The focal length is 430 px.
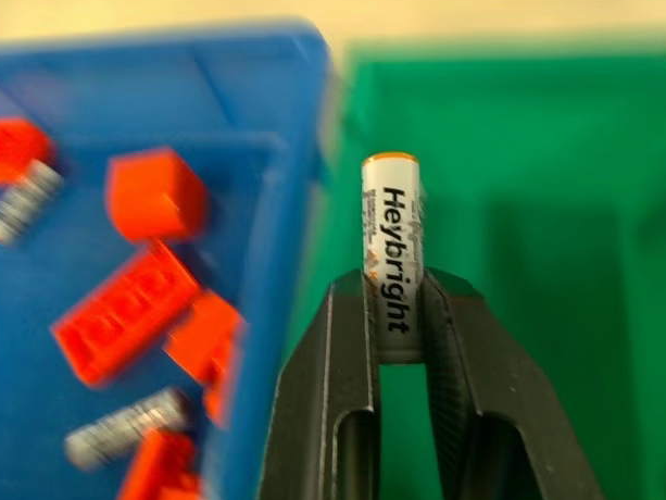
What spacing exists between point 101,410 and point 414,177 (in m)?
0.174

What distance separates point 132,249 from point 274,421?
0.190m

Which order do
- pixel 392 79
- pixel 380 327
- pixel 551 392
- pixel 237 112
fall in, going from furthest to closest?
pixel 237 112 → pixel 392 79 → pixel 380 327 → pixel 551 392

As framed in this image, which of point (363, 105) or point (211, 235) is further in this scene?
point (211, 235)

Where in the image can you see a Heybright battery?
(391, 237)

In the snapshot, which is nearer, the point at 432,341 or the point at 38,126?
the point at 432,341

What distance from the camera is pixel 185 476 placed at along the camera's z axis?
0.553 ft

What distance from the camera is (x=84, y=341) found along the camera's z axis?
191 millimetres

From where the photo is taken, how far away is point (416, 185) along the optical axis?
0.331 feet

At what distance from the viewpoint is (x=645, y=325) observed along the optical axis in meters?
0.163

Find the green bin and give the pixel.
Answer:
[551, 211]

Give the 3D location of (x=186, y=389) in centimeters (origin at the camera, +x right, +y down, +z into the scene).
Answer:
(-6.4, 6.1, 18.5)

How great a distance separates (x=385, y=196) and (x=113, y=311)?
0.155 meters

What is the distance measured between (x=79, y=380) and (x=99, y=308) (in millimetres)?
34

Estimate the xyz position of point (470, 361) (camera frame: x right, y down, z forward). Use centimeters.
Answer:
(2.0, 1.6, 6.2)

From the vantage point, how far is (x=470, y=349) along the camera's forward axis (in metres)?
0.064

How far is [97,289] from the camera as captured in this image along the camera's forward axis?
21.4 cm

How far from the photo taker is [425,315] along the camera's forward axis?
0.085 meters

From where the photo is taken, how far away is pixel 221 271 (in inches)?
8.04
